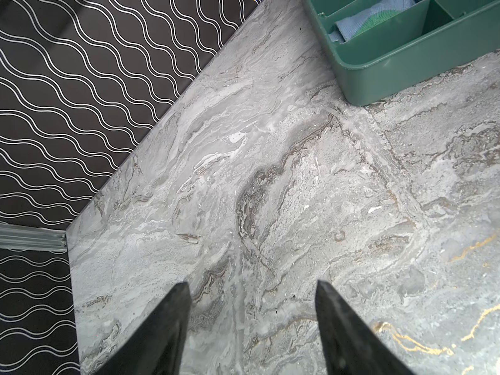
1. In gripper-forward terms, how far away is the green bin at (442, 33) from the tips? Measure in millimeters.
Around 199 millimeters to go.
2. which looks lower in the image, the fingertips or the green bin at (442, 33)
In the image, the fingertips appear lower than the green bin at (442, 33).
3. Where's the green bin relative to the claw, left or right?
I'd say right.
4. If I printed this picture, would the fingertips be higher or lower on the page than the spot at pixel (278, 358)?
The fingertips are higher in the picture.
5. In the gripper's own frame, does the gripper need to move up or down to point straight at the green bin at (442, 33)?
Move the gripper up.
